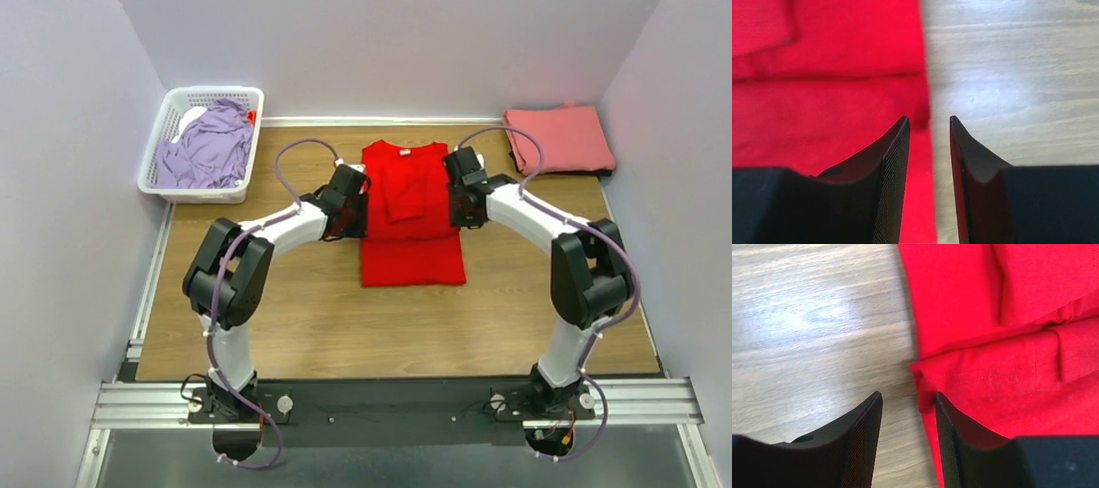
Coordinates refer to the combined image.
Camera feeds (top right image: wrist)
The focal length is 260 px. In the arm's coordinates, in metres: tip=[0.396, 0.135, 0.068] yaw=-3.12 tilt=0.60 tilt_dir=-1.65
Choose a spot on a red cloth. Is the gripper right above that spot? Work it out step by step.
Red cloth: pixel (844, 13)
Spot straight below the gripper: (926, 99)
Error right in the image ≈ -0.053 m
Error up in the image ≈ 0.061 m
Image right, in the arm's axes = (cos(yaw), sin(yaw)) = (cos(-3.12), sin(-3.12)) = (-1.000, -0.022)
Image up, in the arm's axes = (-sin(yaw), cos(yaw)) = (0.022, -1.000)
Move = error right × image right + error up × image up = -0.053 × (-1.000, -0.022) + 0.061 × (0.022, -1.000) = (0.054, -0.060) m
Goal = tip + move = (0.396, 0.135) + (0.054, -0.060) = (0.450, 0.075) m
Length of the move = √(0.054² + (-0.060)²) = 0.081 m
Lined up (within 0.02 m)? 0.081 ≥ 0.02, so no
